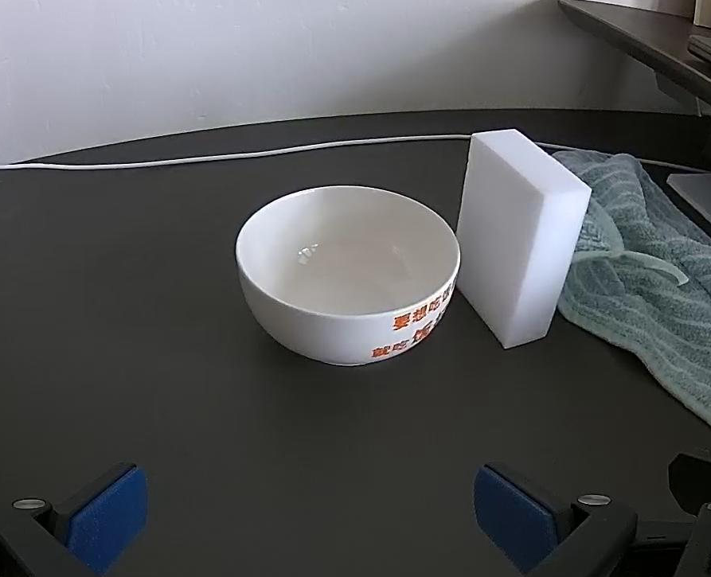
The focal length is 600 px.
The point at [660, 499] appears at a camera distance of 10.3 inches.
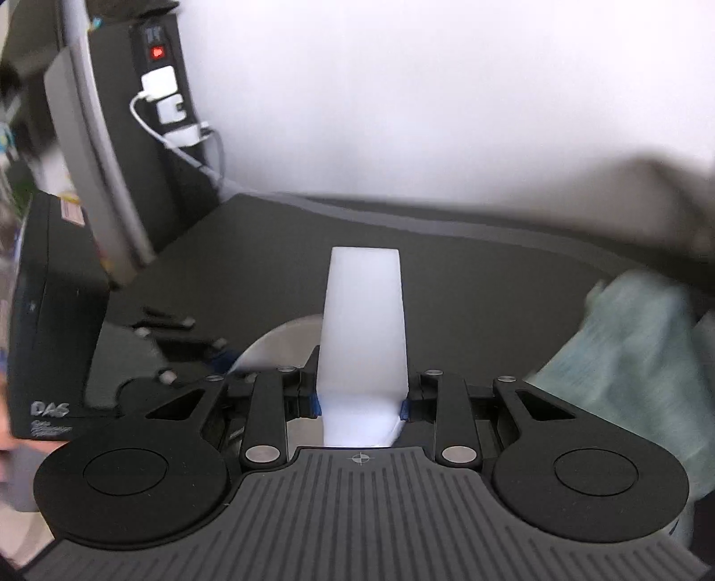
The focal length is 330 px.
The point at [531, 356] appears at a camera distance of 10.1 inches.
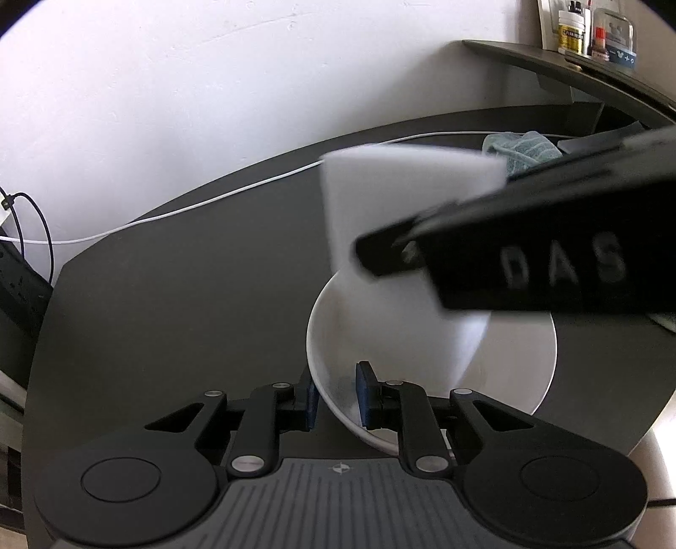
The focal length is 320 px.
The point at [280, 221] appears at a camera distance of 12.7 inches.
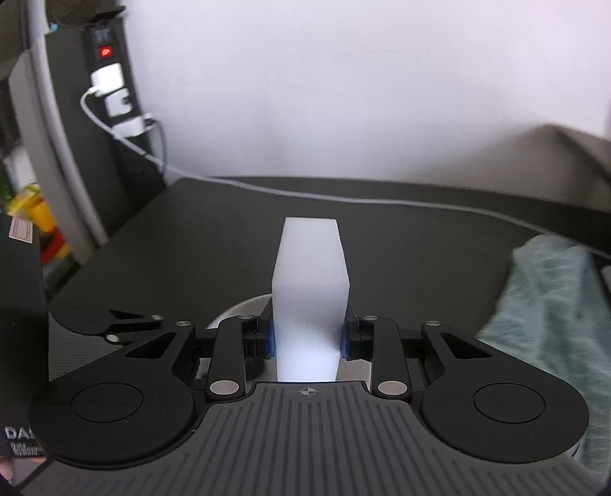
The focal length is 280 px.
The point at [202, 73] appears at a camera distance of 15.8 inches.
